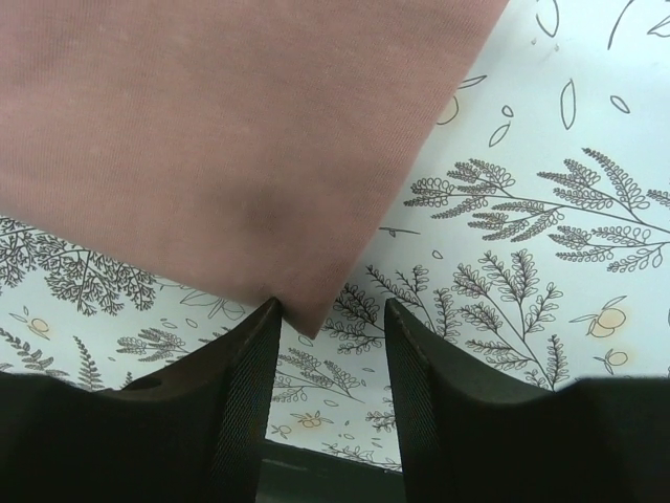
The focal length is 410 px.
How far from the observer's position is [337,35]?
0.336ft

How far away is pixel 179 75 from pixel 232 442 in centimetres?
9.2

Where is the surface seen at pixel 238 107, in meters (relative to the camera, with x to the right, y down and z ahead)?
(-0.027, -0.041, 0.112)

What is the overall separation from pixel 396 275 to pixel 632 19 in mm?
96

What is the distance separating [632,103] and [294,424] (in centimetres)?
17.8

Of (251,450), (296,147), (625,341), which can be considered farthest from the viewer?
(625,341)

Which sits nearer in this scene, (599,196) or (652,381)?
(652,381)

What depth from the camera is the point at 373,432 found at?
0.625 ft

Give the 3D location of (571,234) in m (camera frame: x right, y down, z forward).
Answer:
(0.077, -0.007, 0.133)

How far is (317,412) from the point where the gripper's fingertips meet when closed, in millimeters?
65

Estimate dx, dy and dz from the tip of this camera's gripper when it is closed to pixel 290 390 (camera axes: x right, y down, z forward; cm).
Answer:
(-1.9, 4.0, 3.3)

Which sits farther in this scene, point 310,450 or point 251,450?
point 310,450

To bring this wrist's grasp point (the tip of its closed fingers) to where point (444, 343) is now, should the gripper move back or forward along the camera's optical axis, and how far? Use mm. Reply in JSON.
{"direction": "back", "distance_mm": 48}

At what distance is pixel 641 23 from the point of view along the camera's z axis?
103 mm

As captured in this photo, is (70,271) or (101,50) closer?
(101,50)

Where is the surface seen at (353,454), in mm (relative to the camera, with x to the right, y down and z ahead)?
(9, 97, 200)

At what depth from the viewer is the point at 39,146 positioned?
0.120 meters

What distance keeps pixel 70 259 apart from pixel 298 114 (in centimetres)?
11.2

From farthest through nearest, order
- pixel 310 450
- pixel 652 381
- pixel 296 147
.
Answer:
pixel 310 450, pixel 296 147, pixel 652 381

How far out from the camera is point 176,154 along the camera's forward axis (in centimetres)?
12.1

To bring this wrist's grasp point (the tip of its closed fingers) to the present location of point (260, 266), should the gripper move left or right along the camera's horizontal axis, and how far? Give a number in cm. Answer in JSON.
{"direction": "left", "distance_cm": 2.4}

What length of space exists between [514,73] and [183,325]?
5.86 inches

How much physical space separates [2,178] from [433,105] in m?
0.131

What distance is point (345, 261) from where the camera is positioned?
13.6 cm

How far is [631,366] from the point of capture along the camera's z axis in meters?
0.156

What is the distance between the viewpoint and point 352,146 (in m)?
0.116

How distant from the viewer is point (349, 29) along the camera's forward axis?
0.333 ft
